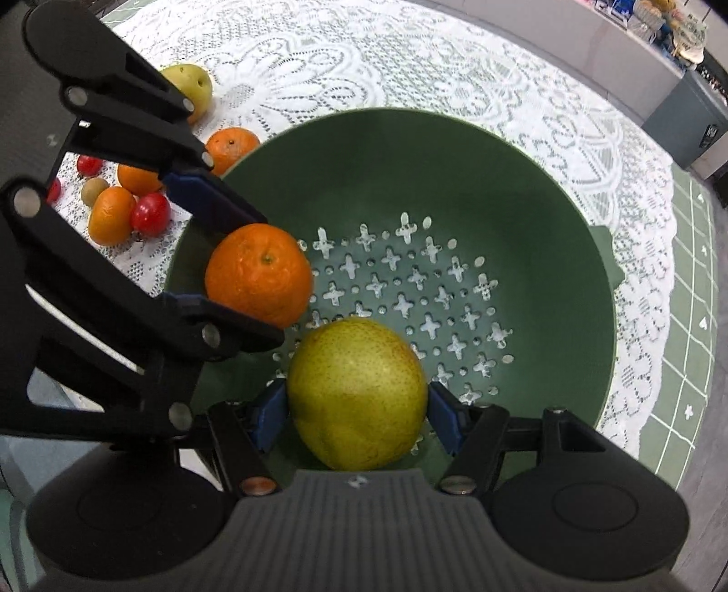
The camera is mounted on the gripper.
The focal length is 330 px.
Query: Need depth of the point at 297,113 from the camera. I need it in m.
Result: Maybe 0.254 metres.
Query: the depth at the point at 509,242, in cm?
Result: It's 18.1 centimetres away.
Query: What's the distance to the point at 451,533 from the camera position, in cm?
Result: Estimated at 4.1 centimetres.
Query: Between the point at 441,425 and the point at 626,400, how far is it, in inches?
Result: Estimated: 7.9 inches.
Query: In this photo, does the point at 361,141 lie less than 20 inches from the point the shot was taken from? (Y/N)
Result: Y
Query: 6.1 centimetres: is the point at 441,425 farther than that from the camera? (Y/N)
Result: Y
